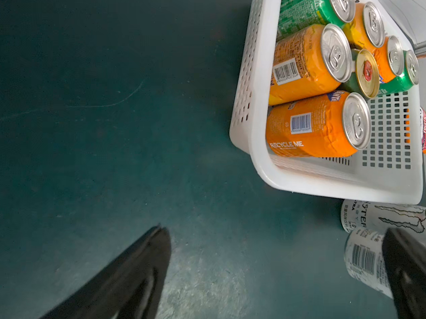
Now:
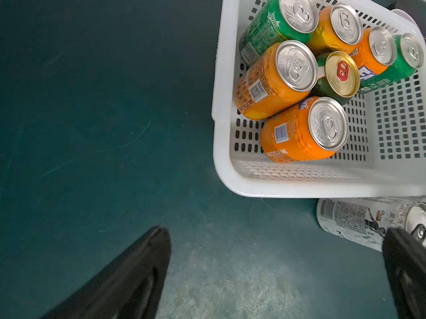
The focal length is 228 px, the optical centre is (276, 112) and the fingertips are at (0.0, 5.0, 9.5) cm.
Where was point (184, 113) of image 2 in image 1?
[185, 80]
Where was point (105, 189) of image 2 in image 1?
[73, 159]
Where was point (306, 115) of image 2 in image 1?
[340, 107]
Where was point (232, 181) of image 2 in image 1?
[267, 169]
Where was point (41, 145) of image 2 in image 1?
out of view
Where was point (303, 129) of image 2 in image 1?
[336, 122]
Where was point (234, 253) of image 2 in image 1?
[223, 252]
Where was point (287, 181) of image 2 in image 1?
[310, 177]
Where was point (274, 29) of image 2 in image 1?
[315, 9]
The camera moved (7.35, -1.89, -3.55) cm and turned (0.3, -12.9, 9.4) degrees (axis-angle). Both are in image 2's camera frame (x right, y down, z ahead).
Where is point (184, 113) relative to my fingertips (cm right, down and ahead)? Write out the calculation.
Match in image 1: (185, 80)
Lens distortion: small
Without the rotation = (185, 80) rotated by (-0.3, 12.9, -9.4) degrees = (237, 93)
Parallax in x = 237 − 184 = 53 px
Pixels from centre = 237 − 276 = -39 px
Depth = (focal length × move right − pixels from centre × move ahead) / parallax = (228 × 7.35 − (-39) × (-3.55)) / 53 = (1675.8 − 138.45) / 53 = 1537.35 / 53 = 29.0 cm
Right of the camera = (x − centre x) × depth / focal length = (184 − 276) × 29.0 / 228 = -11.7 cm
Down from the camera = (y − centre y) × depth / focal length = (113 − 112) × 29.0 / 228 = 0.1 cm
Offset = (right, down, depth) − fingertips = (-11.7, 0.1, 29.0) − (0.0, 5.0, 9.5) = (-11.7, -4.9, 19.5) cm
Between the fingers? no
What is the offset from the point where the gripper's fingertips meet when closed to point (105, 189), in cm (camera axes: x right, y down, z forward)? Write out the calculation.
Match in image 1: (73, 159)
Lens distortion: small
Without the rotation = (73, 159) rotated by (-0.3, 12.9, -9.4) degrees = (159, 177)
Parallax in x = 159 − 105 = 54 px
Pixels from centre = 159 − 276 = -117 px
Depth = (focal length × move right − pixels from centre × move ahead) / parallax = (228 × 7.35 − (-117) × (-3.55)) / 54 = (1675.8 − 415.35) / 54 = 1260.45 / 54 = 23.3 cm
Right of the camera ≈ -17.6 cm
Down from the camera ≈ 7.4 cm
Offset = (right, down, depth) − fingertips = (-17.6, 7.4, 23.3) − (0.0, 5.0, 9.5) = (-17.6, 2.4, 13.8) cm
Between the fingers? no
